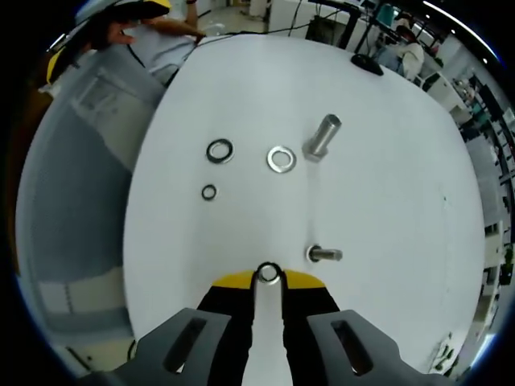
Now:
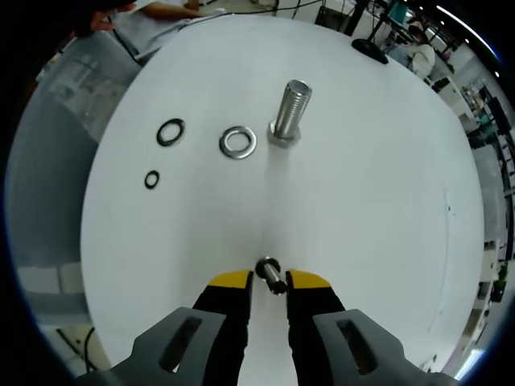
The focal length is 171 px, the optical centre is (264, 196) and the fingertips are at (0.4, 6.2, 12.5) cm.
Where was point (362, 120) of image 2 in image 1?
[368, 133]
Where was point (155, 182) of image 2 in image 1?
[213, 195]
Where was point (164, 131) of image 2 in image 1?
[213, 150]
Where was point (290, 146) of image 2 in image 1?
[319, 161]
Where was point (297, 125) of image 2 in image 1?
[327, 145]
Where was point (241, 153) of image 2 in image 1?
[285, 167]
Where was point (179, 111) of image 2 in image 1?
[221, 131]
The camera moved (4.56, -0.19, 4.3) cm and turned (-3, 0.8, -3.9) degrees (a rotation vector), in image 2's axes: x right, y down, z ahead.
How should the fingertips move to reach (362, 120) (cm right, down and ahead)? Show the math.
Same point in image 1: (368, 133)
Lens distortion: too large to triangulate
Depth ≈ 18.2 cm
Right of the camera ≈ 13.0 cm
Down from the camera ≈ -10.1 cm
From the fingertips = (right, down, depth) − fingertips = (13.0, -10.1, 18.2) − (0.4, 6.2, 12.5) = (12.6, -16.3, 5.7) cm
Is that point where the fingertips would close? no
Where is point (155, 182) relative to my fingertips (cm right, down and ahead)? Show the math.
Same point in image 1: (213, 195)
Lens distortion: too large to triangulate
Depth ≈ 14.0 cm
Right of the camera ≈ -10.5 cm
Down from the camera ≈ -1.3 cm
From the fingertips = (right, down, depth) − fingertips = (-10.5, -1.3, 14.0) − (0.4, 6.2, 12.5) = (-10.9, -7.5, 1.5) cm
Is that point where the fingertips would close? no
